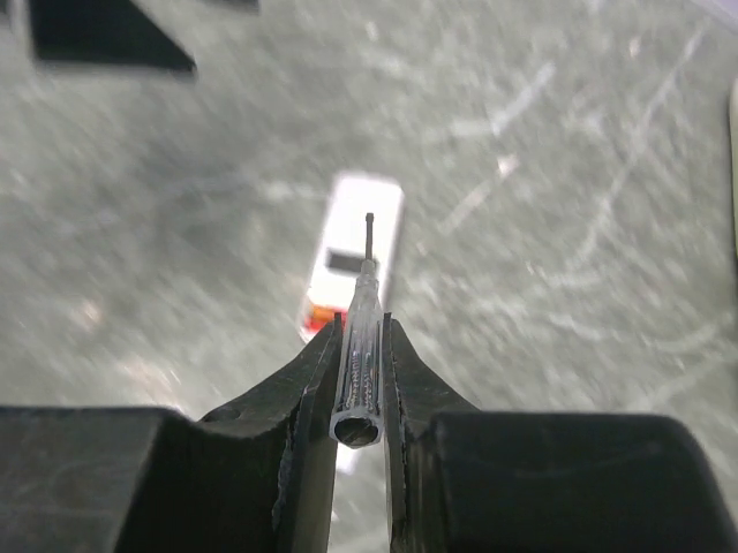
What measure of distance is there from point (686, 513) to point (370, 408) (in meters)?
0.086

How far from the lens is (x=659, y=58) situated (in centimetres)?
43.1

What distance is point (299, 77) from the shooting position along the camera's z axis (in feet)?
1.293

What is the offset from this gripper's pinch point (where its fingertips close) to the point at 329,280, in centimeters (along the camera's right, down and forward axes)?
(-2.9, -1.4, 17.2)

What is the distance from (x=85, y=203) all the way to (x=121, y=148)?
0.053 m

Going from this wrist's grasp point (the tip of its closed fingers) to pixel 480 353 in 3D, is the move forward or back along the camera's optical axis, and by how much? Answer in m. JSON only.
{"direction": "forward", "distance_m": 0.182}

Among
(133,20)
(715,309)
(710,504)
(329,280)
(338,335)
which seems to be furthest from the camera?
(715,309)

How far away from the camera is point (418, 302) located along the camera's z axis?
340mm

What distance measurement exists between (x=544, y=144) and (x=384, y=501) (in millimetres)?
312

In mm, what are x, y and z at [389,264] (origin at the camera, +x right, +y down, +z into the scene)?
(9, -7, 341)

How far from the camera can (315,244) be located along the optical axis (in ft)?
1.141

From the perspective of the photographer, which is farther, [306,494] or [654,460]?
[306,494]

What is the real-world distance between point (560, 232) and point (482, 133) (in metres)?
0.108

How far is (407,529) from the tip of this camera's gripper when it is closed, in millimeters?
93

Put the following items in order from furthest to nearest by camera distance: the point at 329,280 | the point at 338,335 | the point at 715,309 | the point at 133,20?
the point at 715,309 > the point at 329,280 > the point at 133,20 > the point at 338,335

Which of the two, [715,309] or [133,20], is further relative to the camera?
[715,309]

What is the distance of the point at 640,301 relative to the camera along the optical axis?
353 mm

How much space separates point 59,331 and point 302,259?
0.579 feet

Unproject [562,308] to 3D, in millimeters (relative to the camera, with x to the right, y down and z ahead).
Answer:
(142, 26, 346)

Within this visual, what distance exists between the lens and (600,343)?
340mm

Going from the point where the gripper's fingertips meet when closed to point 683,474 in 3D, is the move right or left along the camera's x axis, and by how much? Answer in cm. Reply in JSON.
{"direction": "right", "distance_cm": 2.7}

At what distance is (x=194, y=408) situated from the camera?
1.002ft

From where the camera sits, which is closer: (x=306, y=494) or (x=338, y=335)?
(x=306, y=494)

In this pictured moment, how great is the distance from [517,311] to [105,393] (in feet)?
0.975

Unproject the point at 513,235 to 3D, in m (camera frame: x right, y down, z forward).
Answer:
(0.109, -0.031, 0.362)

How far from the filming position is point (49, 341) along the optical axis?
31.2 centimetres

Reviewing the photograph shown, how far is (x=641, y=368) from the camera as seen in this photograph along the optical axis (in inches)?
13.26
